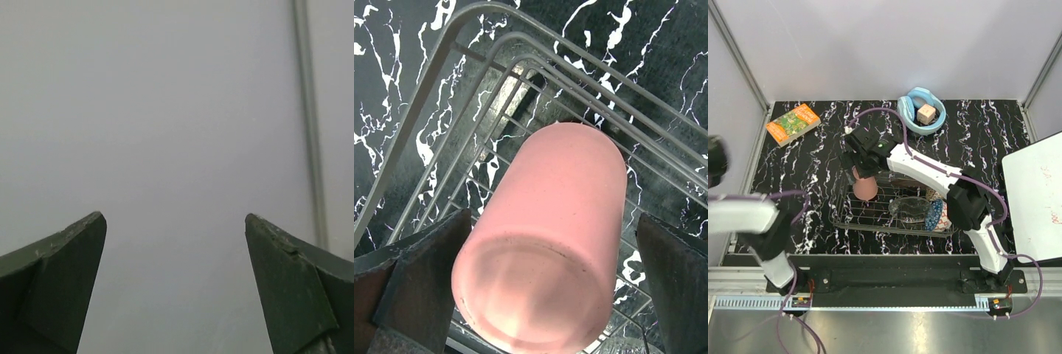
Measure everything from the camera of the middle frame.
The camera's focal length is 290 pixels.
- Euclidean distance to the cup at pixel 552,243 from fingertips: 0.056 m
